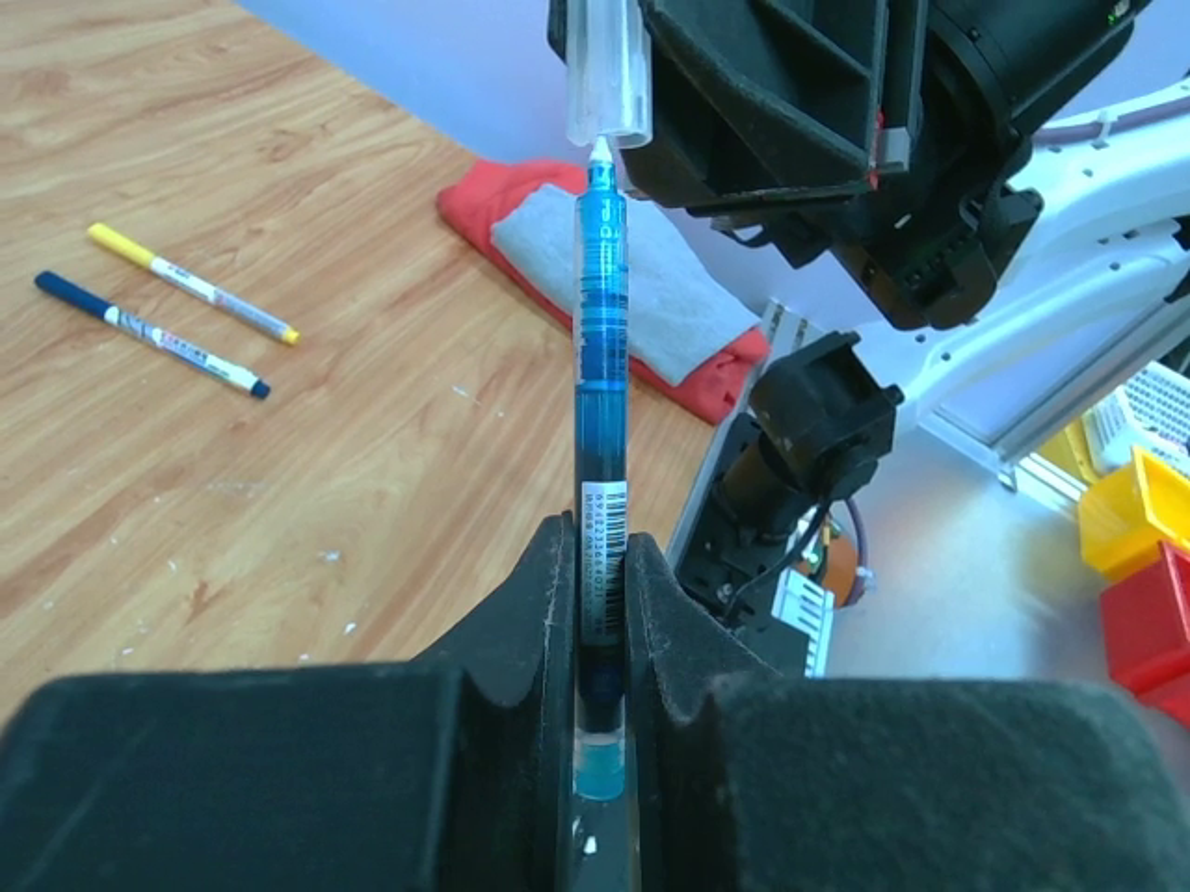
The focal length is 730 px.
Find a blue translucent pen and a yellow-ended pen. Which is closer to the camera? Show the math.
Blue translucent pen: pixel (601, 227), depth ≈ 12.4 cm
Yellow-ended pen: pixel (118, 242), depth ≈ 45.0 cm
Depths: 12.4 < 45.0
Answer: blue translucent pen
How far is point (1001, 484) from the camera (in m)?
0.73
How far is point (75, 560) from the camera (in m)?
0.34
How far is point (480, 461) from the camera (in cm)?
47.3
